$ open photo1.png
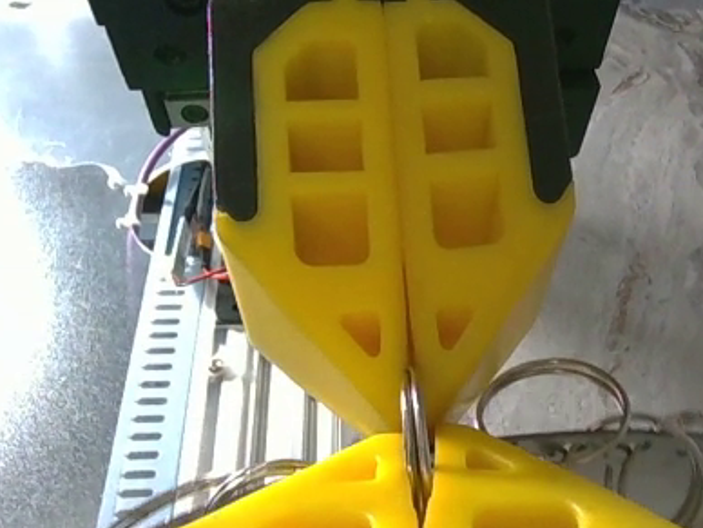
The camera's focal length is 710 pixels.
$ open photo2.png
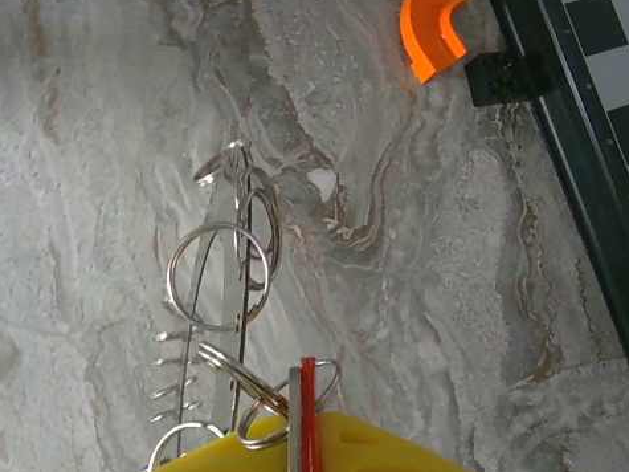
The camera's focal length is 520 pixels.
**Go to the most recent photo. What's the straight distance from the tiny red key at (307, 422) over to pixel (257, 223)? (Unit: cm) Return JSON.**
{"value_cm": 25.7}

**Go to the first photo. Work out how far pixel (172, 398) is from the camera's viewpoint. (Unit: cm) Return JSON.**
{"value_cm": 45.0}

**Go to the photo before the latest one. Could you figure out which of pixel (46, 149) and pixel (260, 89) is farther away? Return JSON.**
{"value": "pixel (46, 149)"}

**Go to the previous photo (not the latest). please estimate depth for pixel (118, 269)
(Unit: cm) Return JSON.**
{"value_cm": 50.3}

